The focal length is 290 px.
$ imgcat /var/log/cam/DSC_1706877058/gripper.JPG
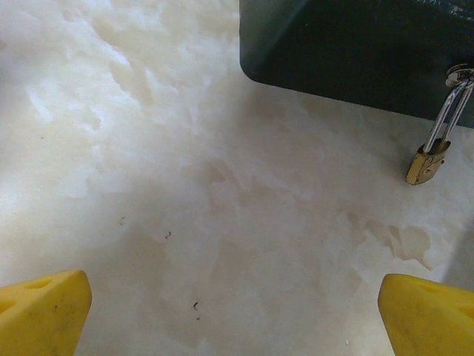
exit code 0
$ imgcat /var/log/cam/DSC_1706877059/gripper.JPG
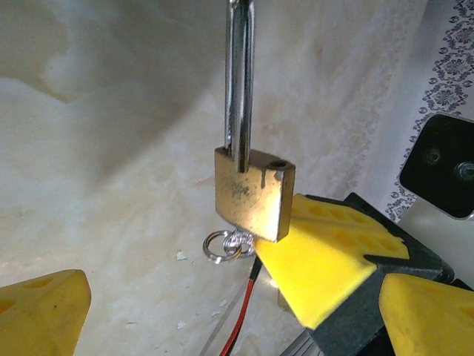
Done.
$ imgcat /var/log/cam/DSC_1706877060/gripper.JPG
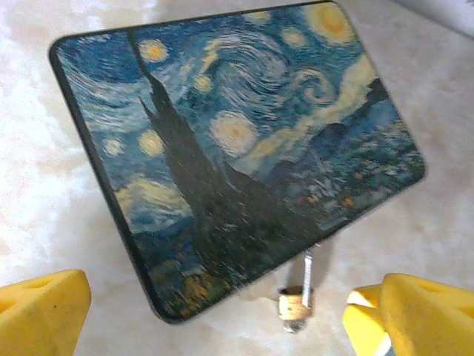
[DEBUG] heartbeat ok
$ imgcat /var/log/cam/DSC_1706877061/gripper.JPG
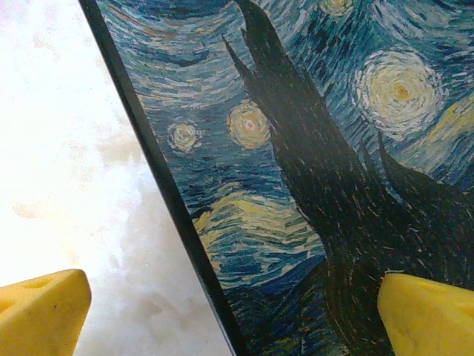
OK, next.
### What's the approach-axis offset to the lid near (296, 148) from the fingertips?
0.9in

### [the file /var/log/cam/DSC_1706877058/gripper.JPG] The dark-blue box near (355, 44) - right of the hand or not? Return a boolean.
true

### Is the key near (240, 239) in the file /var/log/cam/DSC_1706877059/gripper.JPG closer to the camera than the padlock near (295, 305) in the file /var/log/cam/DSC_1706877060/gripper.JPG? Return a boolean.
true

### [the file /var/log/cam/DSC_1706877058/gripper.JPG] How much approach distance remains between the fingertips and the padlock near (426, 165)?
4.4in

